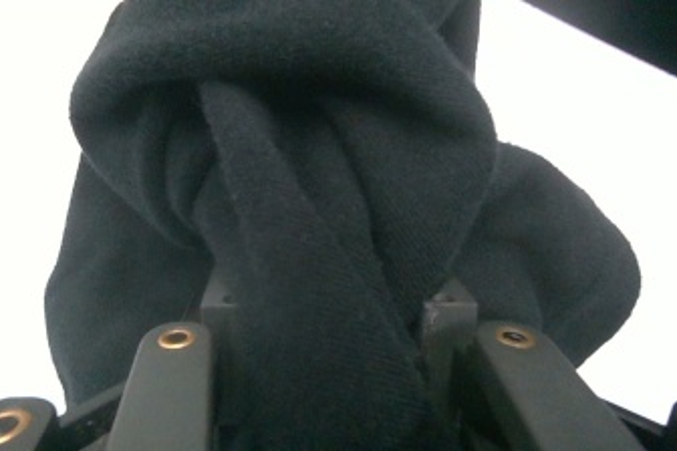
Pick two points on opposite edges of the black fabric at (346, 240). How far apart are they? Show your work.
Actual span ≈ 13.9 cm
Opposite edges: (63, 240), (623, 240)
Apparent span = 623 − 63 = 560 px
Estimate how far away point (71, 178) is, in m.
0.205
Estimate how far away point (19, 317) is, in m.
0.161
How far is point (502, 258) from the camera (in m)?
0.098
